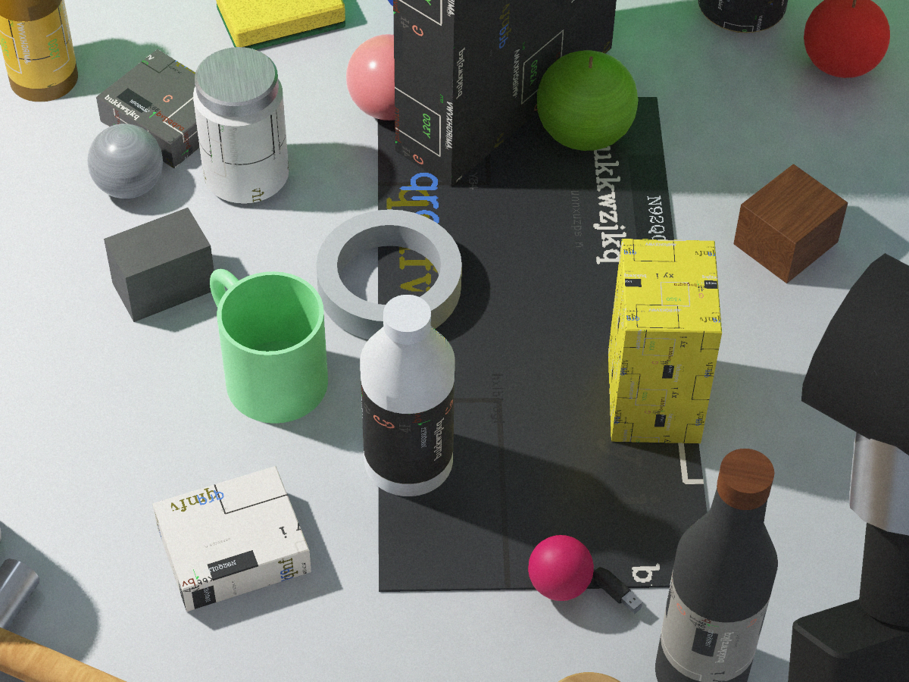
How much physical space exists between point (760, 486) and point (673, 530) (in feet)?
0.841

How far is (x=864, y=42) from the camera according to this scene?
157.6cm

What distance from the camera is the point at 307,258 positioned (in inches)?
59.02

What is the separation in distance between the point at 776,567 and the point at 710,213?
16.70 inches

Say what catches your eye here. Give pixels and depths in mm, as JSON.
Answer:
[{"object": "bottle", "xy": [721, 580], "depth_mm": 1156}]

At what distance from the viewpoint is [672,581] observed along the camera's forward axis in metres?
1.202

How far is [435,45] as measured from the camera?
1.437m

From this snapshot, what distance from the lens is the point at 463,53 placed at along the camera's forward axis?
144.0 cm

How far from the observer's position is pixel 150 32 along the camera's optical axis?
64.76 inches

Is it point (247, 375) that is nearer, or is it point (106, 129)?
point (247, 375)

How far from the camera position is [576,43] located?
1.579m

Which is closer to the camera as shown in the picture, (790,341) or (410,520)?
(410,520)

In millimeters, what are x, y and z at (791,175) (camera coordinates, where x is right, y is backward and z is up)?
(252, -1494, 124)

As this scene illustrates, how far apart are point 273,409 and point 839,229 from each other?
17.66 inches

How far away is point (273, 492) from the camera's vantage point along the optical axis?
4.386 feet

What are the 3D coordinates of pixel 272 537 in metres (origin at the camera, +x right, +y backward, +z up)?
(-0.120, -1.315, -0.129)

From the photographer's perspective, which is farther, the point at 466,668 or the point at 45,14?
the point at 45,14

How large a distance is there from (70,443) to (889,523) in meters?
0.654
